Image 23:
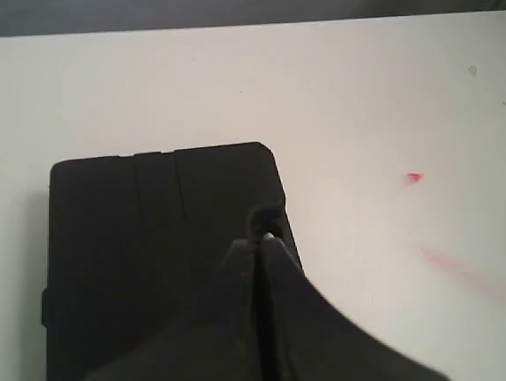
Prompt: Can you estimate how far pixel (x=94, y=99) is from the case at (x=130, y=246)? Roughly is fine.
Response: 226 millimetres

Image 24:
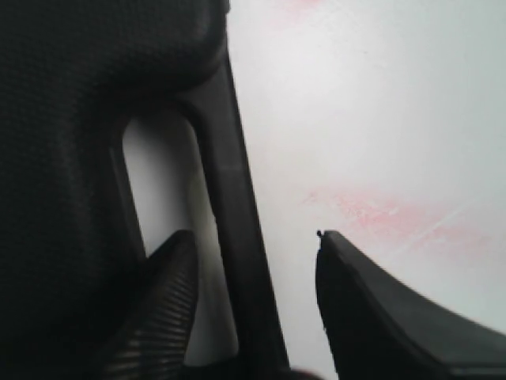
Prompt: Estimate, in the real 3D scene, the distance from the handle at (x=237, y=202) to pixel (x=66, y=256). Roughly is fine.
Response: 46 millimetres

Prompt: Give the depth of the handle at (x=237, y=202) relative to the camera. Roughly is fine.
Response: 112 millimetres

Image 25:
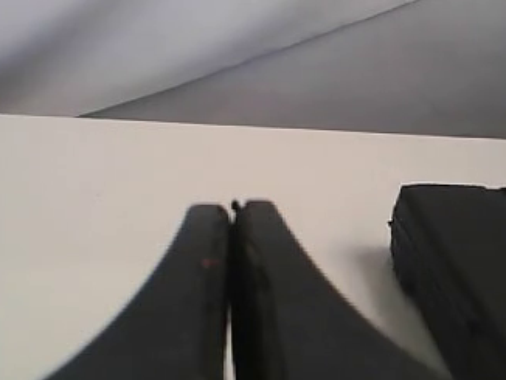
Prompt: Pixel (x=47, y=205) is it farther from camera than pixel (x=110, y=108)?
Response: no

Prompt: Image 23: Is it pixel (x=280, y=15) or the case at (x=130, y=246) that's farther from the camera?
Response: pixel (x=280, y=15)

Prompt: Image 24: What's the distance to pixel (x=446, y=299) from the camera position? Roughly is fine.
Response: 177 millimetres

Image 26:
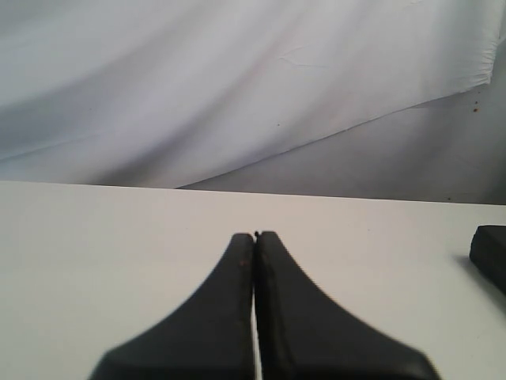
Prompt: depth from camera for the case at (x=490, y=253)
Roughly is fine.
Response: 503 millimetres

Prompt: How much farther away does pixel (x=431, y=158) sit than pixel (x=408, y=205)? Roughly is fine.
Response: 291 millimetres

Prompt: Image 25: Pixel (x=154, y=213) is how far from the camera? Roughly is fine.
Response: 569 millimetres

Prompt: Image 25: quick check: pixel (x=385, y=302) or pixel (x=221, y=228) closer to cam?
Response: pixel (x=221, y=228)

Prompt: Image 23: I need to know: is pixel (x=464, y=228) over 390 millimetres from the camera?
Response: yes

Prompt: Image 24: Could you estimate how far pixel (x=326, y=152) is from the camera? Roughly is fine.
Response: 160 millimetres

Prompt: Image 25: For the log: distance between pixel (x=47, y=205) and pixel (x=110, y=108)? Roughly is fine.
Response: 437 millimetres

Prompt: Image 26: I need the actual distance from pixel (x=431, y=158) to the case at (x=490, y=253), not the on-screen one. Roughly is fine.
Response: 563 millimetres

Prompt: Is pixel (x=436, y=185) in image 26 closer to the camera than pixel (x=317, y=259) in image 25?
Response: no

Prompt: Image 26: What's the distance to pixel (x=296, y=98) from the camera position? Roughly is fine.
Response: 929 millimetres

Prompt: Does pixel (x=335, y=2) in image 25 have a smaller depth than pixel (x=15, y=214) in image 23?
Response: no

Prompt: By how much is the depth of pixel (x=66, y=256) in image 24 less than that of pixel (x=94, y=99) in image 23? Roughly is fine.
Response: 424 millimetres

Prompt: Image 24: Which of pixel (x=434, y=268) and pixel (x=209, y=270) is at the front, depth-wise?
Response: pixel (x=209, y=270)

